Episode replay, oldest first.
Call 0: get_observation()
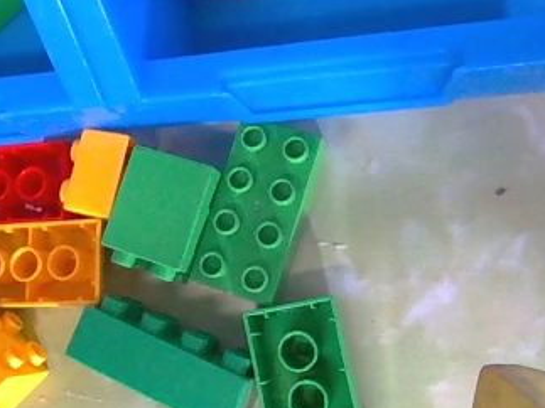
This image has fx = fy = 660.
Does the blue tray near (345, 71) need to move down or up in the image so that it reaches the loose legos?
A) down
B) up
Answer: A
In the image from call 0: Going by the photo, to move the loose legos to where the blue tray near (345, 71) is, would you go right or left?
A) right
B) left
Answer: A
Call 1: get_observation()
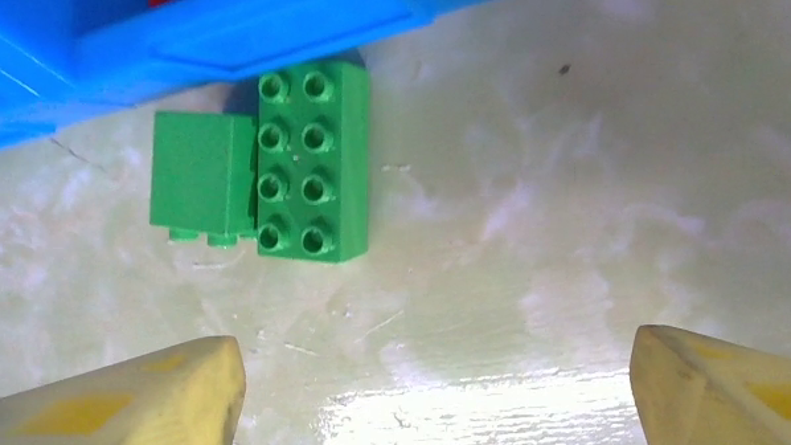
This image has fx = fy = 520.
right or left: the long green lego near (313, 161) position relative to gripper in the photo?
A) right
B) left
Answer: B
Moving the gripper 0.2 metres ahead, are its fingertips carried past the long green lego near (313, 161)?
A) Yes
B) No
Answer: A
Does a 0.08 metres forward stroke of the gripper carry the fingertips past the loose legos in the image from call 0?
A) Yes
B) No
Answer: B
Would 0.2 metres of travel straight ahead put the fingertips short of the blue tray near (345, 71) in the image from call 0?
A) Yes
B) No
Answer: B
